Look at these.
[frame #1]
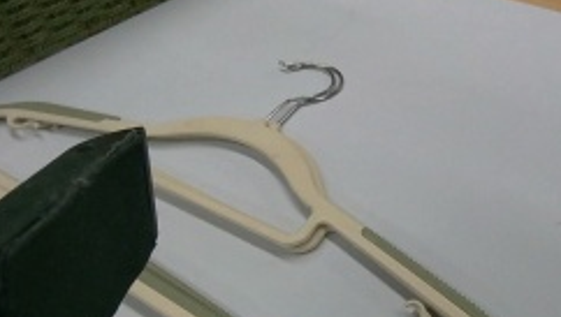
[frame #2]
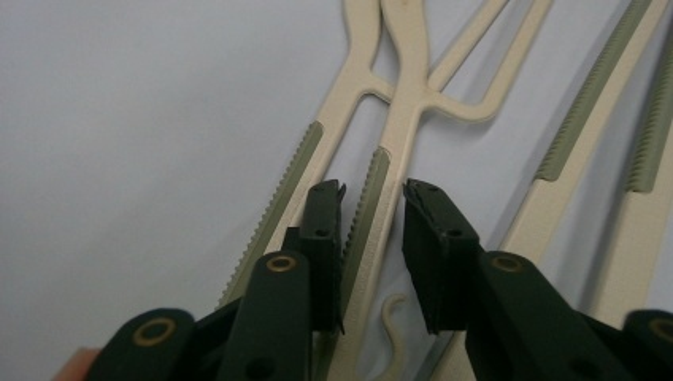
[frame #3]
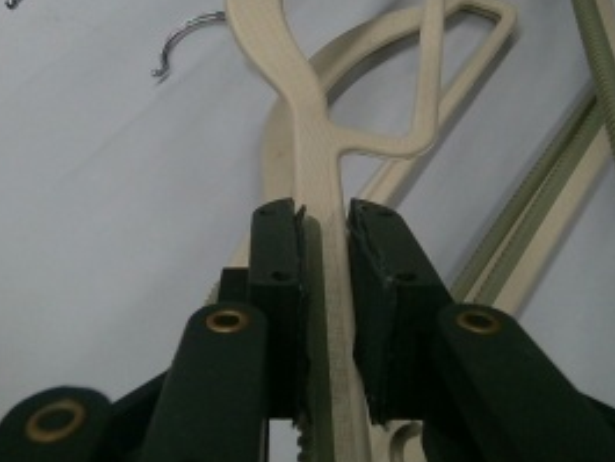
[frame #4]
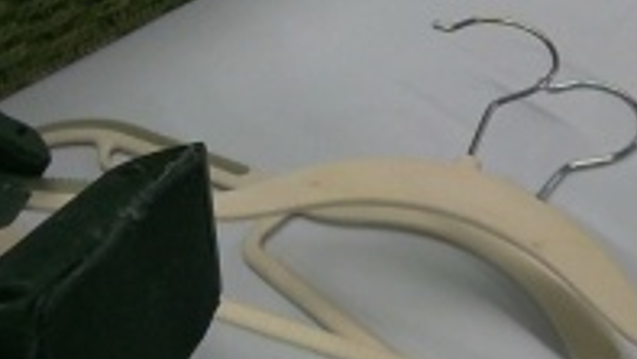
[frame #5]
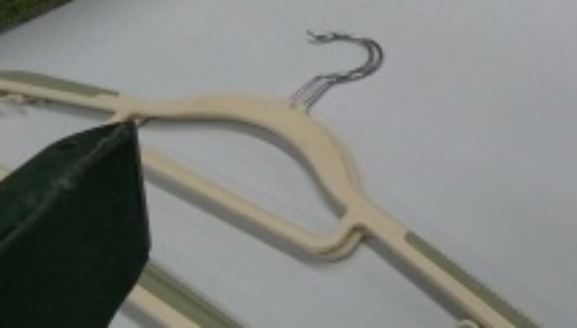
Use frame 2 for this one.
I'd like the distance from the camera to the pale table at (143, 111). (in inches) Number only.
5.0
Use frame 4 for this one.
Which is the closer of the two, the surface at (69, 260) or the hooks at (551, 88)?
surface at (69, 260)
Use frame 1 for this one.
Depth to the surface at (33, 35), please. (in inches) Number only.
17.1
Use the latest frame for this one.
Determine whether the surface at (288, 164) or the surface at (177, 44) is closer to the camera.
surface at (288, 164)
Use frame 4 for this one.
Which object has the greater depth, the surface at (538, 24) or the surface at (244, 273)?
surface at (538, 24)
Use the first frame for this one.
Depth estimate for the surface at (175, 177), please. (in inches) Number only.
12.6
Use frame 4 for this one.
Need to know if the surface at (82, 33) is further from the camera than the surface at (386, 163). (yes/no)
Yes.
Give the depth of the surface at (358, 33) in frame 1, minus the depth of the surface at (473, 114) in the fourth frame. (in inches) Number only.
5.0
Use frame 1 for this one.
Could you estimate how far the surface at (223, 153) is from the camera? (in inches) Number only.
12.9
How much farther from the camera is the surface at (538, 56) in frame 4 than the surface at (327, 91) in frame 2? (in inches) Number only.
6.8
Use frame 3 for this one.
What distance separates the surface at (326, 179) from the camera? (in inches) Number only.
4.3
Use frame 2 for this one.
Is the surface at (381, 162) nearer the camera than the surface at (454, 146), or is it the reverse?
surface at (381, 162)
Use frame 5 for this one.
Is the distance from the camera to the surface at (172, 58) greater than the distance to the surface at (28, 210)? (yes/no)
Yes.
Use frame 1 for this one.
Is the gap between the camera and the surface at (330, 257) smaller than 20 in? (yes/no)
Yes.
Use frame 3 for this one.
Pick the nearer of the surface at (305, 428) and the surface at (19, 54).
surface at (305, 428)
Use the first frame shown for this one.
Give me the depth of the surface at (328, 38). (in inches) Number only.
16.3
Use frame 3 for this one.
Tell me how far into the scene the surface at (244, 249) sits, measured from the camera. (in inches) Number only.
7.8
